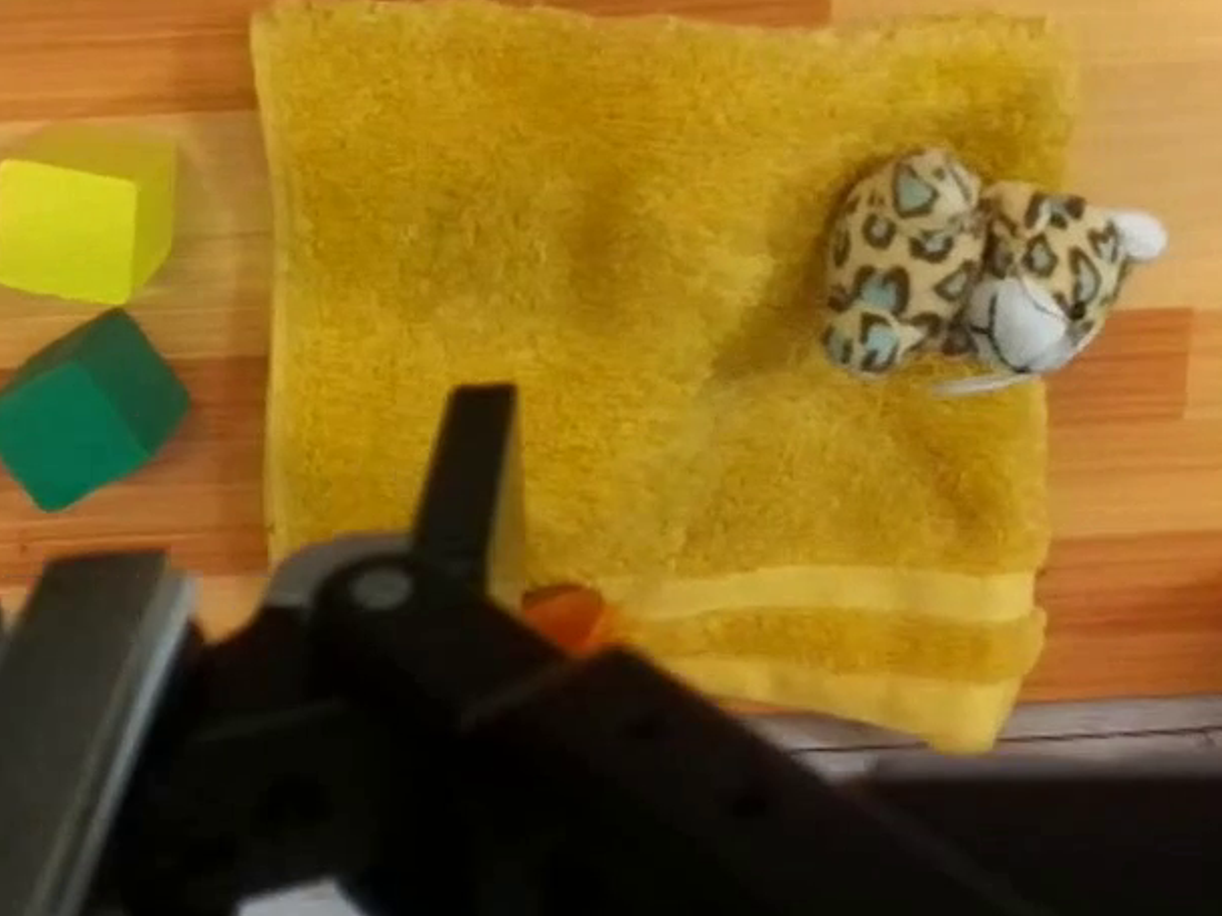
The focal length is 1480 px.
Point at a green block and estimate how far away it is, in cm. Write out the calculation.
Position in the image: (83, 415)
Endpoints: (40, 353), (129, 475)
Span in pixels = sqrt((129 - 40)**2 + (475 - 353)**2) = 151 px
Physical span ~ 3.4 cm
Depth = focal length * physical span / span in pixels = 1480 * 3.4 / 151 = 33.3 cm
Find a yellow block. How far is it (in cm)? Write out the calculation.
Position in the image: (83, 228)
Endpoints: (76, 299), (91, 128)
Span in pixels = sqrt((91 - 76)**2 + (299 - 128)**2) = 172 px
Physical span ~ 3.8 cm
Depth = focal length * physical span / span in pixels = 1480 * 3.8 / 172 = 32.7 cm
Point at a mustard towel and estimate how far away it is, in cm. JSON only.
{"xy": [556, 174], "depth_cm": 32.9}
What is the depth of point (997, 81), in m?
0.322
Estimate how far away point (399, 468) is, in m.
0.350
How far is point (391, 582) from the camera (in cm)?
11.2
